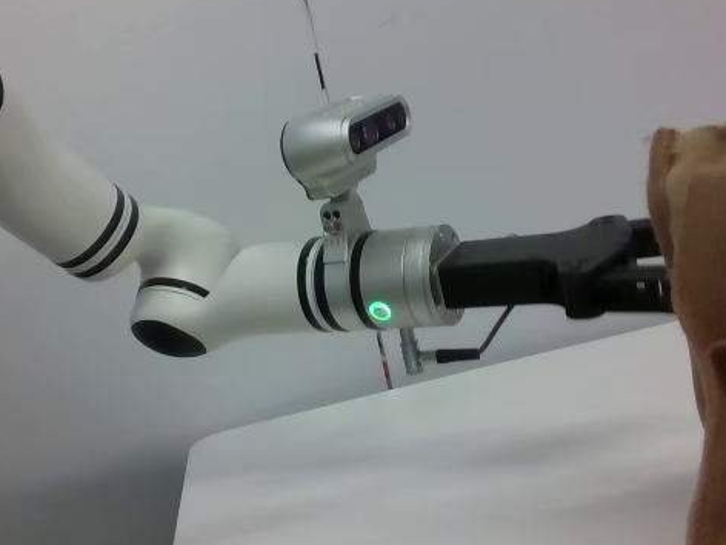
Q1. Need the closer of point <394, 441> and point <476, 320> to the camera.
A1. Point <394, 441>.

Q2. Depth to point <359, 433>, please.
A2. 76.4 cm.

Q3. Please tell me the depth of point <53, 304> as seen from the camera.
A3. 83.1 cm.

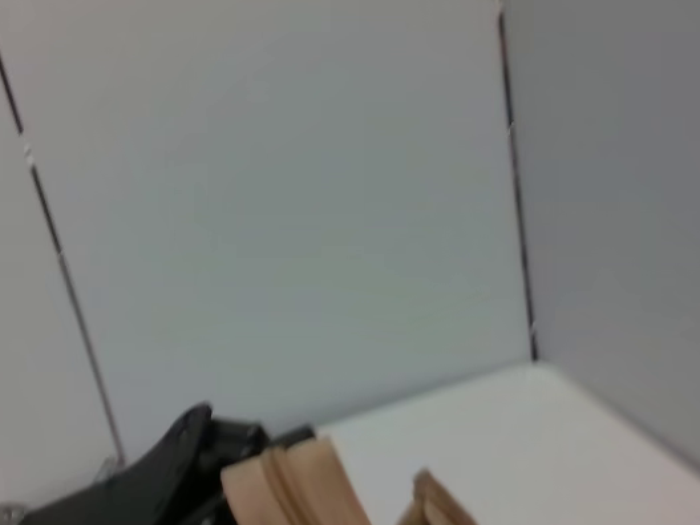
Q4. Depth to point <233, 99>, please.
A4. 65.9 cm.

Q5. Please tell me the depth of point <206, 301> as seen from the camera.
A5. 70.6 cm.

